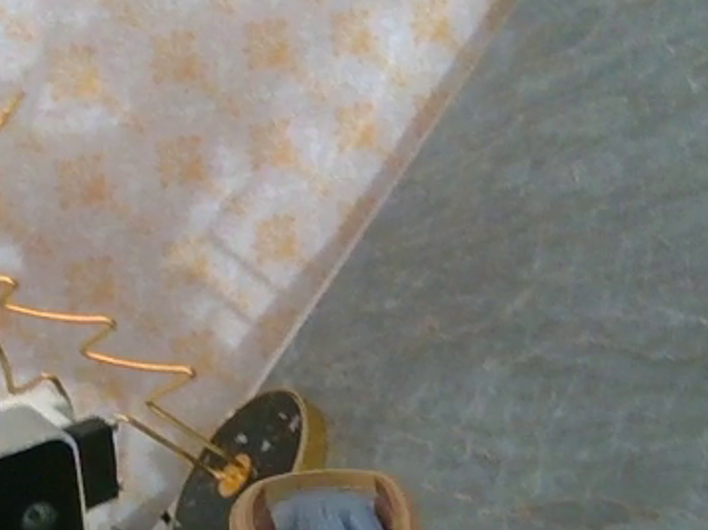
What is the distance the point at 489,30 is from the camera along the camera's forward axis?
2.863 feet

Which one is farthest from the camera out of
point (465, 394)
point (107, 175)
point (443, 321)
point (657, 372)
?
point (107, 175)

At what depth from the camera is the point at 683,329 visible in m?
0.392

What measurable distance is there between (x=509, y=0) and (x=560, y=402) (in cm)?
58.9

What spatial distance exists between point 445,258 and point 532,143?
107mm

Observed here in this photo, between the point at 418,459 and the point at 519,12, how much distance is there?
47.4cm

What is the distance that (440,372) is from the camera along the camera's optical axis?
507mm

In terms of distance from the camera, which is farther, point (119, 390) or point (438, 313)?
point (119, 390)

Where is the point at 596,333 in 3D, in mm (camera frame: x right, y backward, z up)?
(129, -432, -37)

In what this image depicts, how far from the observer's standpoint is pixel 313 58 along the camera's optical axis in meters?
0.778

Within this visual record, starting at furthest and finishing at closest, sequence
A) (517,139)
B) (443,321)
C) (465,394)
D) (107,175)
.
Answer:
(107,175) → (517,139) → (443,321) → (465,394)

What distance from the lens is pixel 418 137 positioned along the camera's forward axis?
2.769 feet

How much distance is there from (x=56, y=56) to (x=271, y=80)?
0.673ft

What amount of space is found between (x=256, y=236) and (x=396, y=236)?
0.551 feet

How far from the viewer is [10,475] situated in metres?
0.169

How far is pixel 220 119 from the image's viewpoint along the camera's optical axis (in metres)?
0.740

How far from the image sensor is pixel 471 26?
86.0cm

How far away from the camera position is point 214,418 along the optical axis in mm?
765

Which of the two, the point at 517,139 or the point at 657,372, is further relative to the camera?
the point at 517,139

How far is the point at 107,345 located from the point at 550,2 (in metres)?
0.511

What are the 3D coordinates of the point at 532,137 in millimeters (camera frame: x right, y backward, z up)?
(132, -604, 95)

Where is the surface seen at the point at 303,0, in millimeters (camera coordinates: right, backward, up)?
(-51, -768, 258)

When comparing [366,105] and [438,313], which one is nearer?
[438,313]
